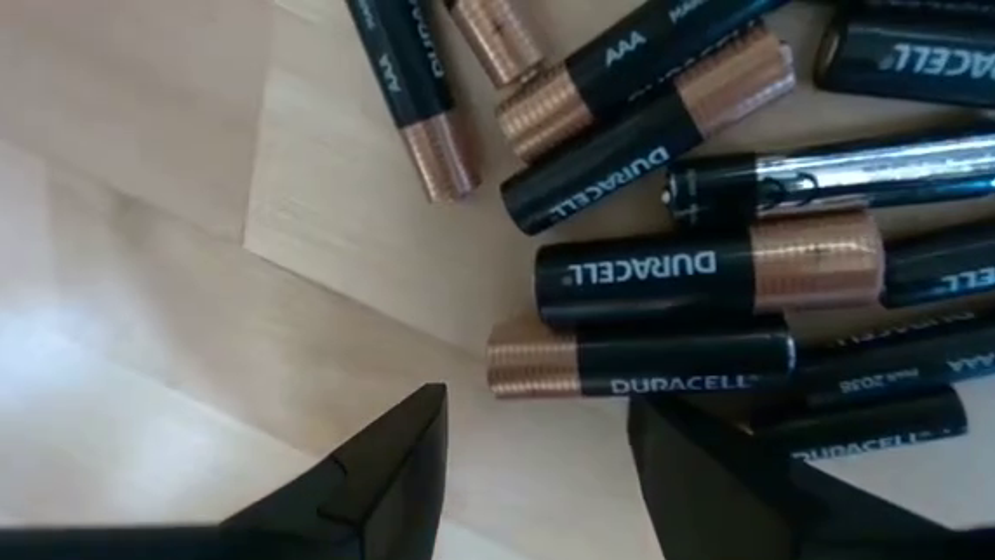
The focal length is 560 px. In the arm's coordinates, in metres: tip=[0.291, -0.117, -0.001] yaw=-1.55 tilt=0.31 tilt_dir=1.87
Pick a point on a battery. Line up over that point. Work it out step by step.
Battery: pixel (955, 162)
Going straight down, the gripper lands at: (549, 402)
Gap right in the picture ≈ 0.052 m
Gap up in the picture ≈ 0.050 m
Picture right, in the arm's axes = (cos(yaw), sin(yaw)) = (cos(-1.55), sin(-1.55)) = (0.021, -1.000)
Picture up, in the arm's axes = (-sin(yaw), cos(yaw)) = (1.000, 0.021)
Move = gap right * picture right + gap up * picture up = 0.052 * (0.021, -1.000) + 0.050 * (1.000, 0.021) = (0.051, -0.051) m
New position = tip + move = (0.291, -0.117) + (0.051, -0.051) = (0.342, -0.168) m
Distance to move = sqrt(0.051^2 + (-0.051)^2) = 0.072 m
Already lined up (within 0.02 m)? 0.072 >= 0.02, so no
